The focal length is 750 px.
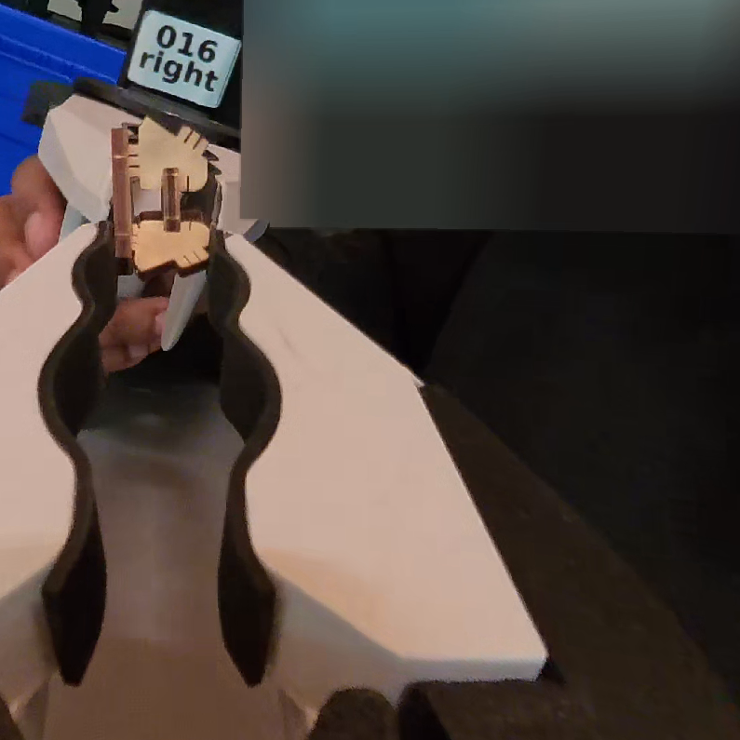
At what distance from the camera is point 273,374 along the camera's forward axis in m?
0.097

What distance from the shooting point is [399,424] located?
0.306 feet

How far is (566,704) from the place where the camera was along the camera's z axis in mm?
70

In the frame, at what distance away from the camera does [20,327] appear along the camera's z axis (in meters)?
0.095

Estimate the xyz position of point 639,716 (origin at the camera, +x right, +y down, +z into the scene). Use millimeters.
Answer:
(20, 27, 70)

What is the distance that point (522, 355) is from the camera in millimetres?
314

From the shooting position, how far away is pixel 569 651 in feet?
0.242

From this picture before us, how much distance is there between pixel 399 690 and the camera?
6.8 centimetres

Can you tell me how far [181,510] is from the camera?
0.966 feet

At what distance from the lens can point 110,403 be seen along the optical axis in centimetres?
33.1

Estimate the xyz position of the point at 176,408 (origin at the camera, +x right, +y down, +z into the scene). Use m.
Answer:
(-0.096, 0.019, 0.356)

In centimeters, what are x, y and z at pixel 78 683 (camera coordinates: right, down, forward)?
(-8.4, 9.0, 20.7)
